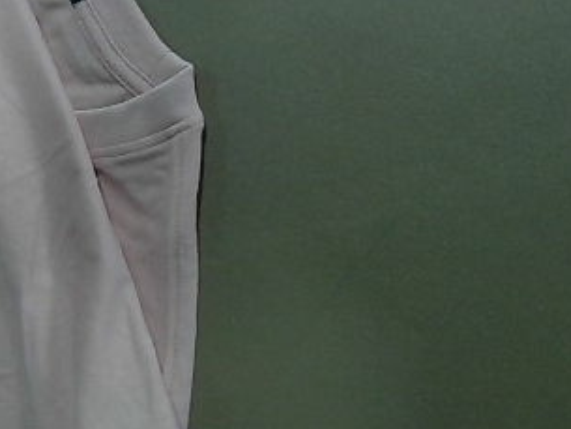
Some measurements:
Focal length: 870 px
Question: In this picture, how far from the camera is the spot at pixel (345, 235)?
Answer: 12.6 inches

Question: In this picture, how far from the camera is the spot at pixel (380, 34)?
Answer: 12.4 inches

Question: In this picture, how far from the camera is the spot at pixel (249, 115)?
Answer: 12.9 inches

